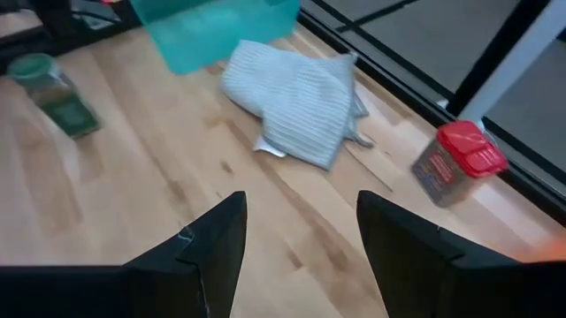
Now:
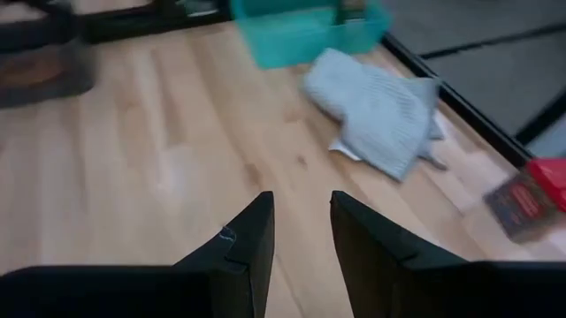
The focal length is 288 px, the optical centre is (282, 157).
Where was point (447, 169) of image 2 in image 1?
[373, 146]
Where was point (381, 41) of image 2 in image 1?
[298, 19]
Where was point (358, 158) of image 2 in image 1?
[283, 154]
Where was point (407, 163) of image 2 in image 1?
[333, 149]
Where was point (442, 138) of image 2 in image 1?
[367, 114]
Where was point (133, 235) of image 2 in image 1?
hidden
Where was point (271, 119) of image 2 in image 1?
[191, 129]
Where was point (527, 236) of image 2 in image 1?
[449, 200]
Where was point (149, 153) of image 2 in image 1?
[65, 192]
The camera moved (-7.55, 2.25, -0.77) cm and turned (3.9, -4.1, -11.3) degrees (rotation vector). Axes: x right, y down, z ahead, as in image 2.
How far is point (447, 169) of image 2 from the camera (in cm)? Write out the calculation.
Match in image 1: (373, 146)
Lens distortion: small
With the camera's turn undone = (373, 146) rotated by (-3.9, 4.1, 11.3) degrees = (395, 186)
Shift in x = 395 - 447 = -52 px
Pixels from centre = 395 - 282 = 113 px
Depth = (focal length * move right - pixels from centre * move ahead) / shift = (288 * (-7.55) - 113 * (-0.77)) / (-52) = (-2174.4 - (-87.01)) / (-52) = -2087.39 / (-52) = 40.1 cm
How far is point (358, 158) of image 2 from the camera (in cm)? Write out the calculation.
Match in image 1: (283, 154)
Lens distortion: small
With the camera's turn undone = (283, 154) rotated by (-3.9, 4.1, 11.3) degrees = (302, 176)
Shift in x = 302 - 358 = -56 px
Pixels from centre = 302 - 282 = 20 px
Depth = (focal length * move right - pixels from centre * move ahead) / shift = (288 * (-7.55) - 20 * (-0.77)) / (-56) = (-2174.4 - (-15.4)) / (-56) = -2159 / (-56) = 38.6 cm
